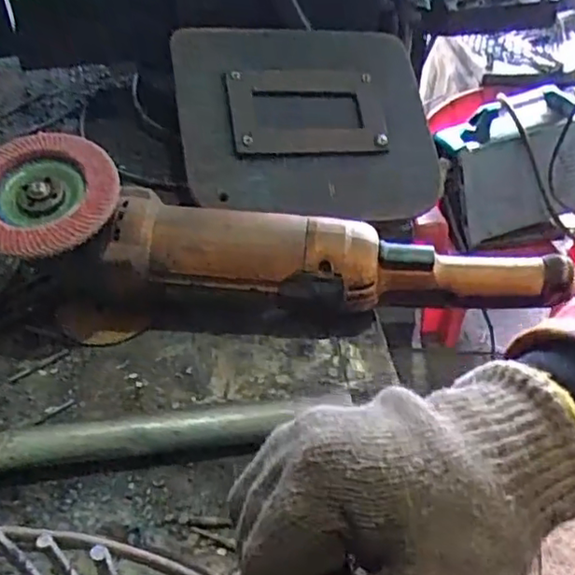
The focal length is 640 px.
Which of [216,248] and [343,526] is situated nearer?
[343,526]

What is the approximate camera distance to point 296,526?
0.212 metres

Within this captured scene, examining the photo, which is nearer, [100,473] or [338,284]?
[100,473]

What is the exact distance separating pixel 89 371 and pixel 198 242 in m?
0.113

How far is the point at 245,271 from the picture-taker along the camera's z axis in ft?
1.341

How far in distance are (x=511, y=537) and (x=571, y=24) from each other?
1.685m

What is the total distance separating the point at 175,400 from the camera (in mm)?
403

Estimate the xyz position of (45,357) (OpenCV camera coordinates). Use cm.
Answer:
(-16.3, 4.7, 42.8)

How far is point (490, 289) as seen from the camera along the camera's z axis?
0.429 metres

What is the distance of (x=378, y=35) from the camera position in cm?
58.4

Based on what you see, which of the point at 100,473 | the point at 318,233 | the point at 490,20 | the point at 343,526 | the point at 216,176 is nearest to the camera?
the point at 343,526

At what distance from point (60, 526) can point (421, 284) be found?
0.262 m

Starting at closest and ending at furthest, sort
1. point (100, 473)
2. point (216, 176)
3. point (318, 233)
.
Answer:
point (100, 473) → point (318, 233) → point (216, 176)

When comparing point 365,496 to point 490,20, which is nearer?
point 365,496

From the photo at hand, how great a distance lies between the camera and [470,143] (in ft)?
4.602

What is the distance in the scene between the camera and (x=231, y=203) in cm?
50.8

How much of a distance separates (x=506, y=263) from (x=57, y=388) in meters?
0.306

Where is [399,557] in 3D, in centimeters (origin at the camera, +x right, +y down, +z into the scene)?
(3.6, 8.7, 20.7)

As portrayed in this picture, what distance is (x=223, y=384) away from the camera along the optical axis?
1.357ft

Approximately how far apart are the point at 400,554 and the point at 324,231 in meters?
0.236

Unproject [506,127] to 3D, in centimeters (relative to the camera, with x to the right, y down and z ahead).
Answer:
(47.6, -34.8, 140.2)

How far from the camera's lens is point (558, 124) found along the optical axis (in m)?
1.392

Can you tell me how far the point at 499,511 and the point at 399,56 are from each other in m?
0.472
